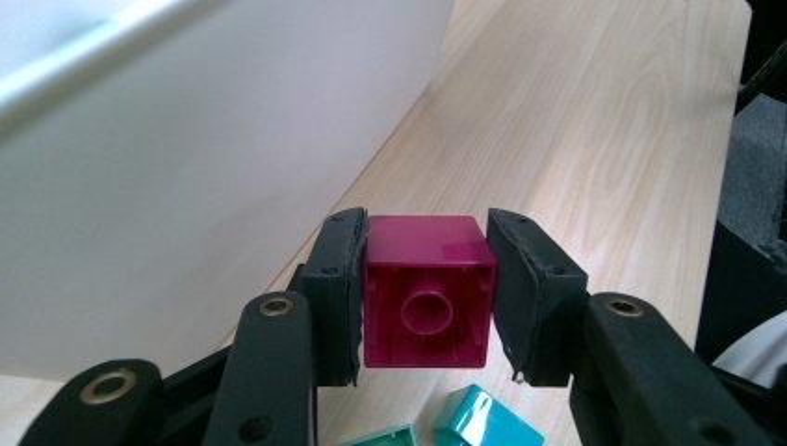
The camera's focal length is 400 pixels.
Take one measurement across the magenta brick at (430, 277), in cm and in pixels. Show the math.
Actual size: about 3.7 cm
Edges: (430, 216), (430, 367)
Size in pixels = 367 - 216 = 151 px
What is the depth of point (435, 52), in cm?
22.5
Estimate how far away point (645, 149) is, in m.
0.264
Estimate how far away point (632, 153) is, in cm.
26.1
